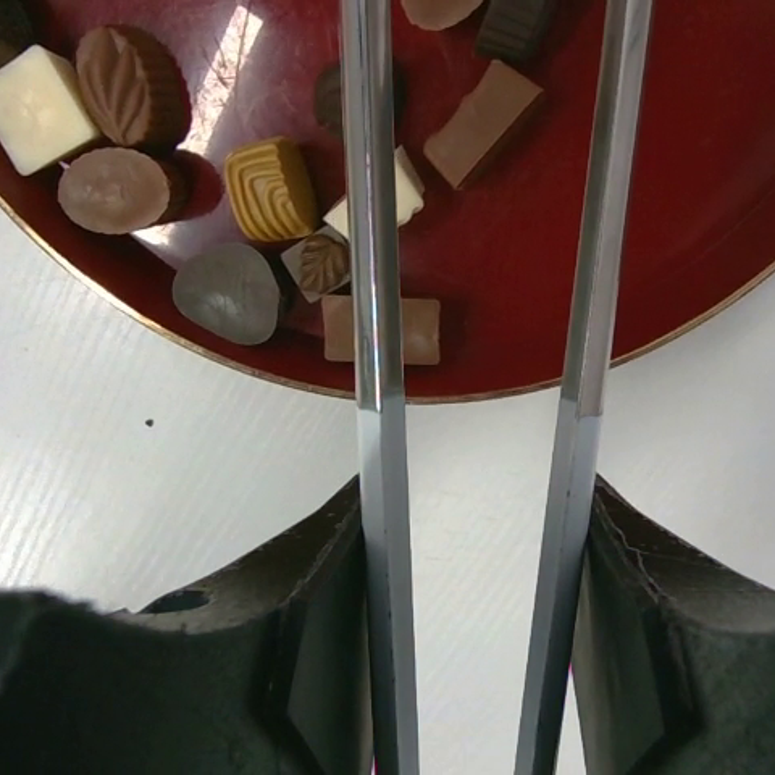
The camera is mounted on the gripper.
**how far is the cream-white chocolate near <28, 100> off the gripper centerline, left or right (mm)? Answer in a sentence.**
The lateral offset of the cream-white chocolate near <28, 100> from the gripper fingertips is 130 mm to the left.

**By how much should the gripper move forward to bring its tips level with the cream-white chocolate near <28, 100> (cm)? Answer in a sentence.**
The axial distance from the jaws to the cream-white chocolate near <28, 100> is 10.9 cm.

